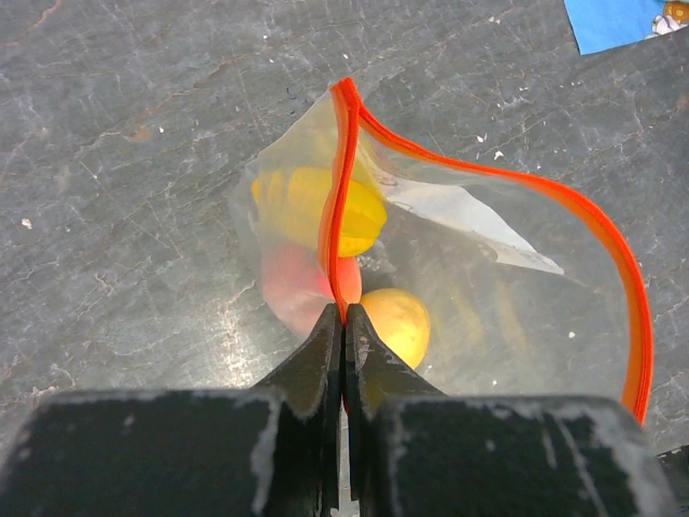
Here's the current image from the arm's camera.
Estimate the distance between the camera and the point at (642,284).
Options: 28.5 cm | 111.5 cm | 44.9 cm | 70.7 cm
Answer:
44.9 cm
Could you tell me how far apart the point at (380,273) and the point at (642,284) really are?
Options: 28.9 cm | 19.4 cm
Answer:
28.9 cm
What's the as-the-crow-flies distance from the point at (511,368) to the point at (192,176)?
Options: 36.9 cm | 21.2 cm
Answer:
36.9 cm
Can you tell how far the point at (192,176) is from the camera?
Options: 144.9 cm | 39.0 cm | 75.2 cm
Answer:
39.0 cm
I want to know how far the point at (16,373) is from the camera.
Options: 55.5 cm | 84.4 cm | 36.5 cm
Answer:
36.5 cm
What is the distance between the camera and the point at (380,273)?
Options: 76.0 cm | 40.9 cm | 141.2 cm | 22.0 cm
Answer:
40.9 cm
